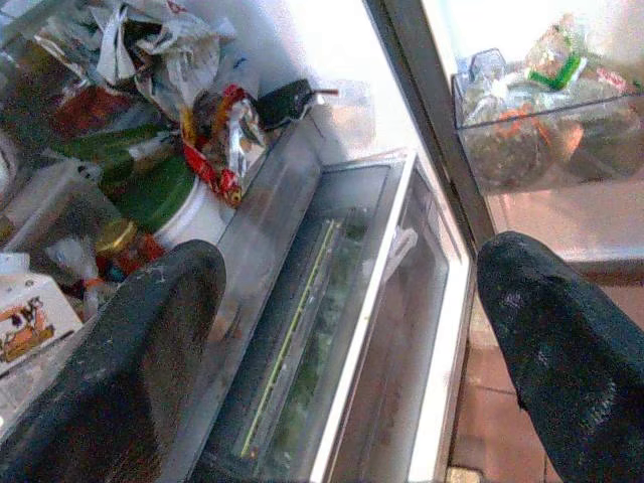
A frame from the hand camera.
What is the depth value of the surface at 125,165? 38.7 cm
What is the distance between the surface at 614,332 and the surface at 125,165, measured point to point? 40.9 cm
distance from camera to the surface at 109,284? 35.3 cm
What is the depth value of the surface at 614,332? 6.0 cm
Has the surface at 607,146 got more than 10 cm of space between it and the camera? yes
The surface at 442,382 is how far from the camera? 61.7 cm
